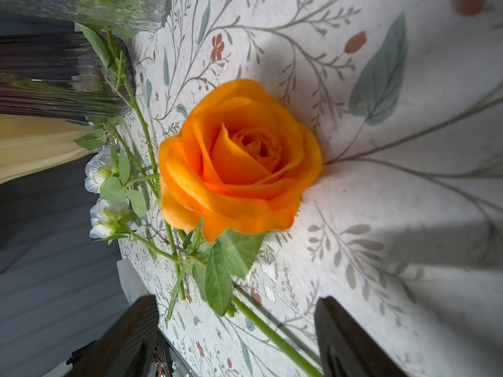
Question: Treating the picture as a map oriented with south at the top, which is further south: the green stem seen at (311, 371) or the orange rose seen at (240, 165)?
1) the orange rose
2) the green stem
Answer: 1)

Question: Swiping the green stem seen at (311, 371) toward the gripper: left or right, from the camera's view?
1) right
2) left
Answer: 2)

